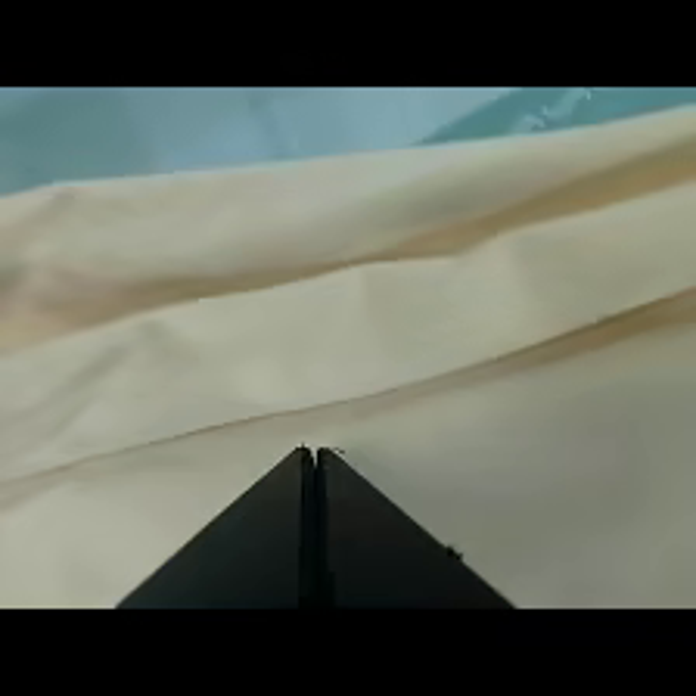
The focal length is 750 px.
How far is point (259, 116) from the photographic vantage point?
273mm

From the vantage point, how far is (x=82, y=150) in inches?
9.49

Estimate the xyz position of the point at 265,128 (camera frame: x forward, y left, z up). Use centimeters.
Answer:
(27.5, 2.2, 8.5)

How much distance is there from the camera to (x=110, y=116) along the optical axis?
24.6 centimetres

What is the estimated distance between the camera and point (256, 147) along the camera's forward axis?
0.894 feet

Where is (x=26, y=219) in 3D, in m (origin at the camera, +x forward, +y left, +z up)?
(0.230, 0.092, 0.043)

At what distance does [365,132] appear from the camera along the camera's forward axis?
296 mm

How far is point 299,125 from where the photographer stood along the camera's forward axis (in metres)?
0.282

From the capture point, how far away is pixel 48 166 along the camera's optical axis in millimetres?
235

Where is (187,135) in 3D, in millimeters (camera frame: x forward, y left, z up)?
(259, 47, 78)

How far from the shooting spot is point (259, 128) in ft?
0.897

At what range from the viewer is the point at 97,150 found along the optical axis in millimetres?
244
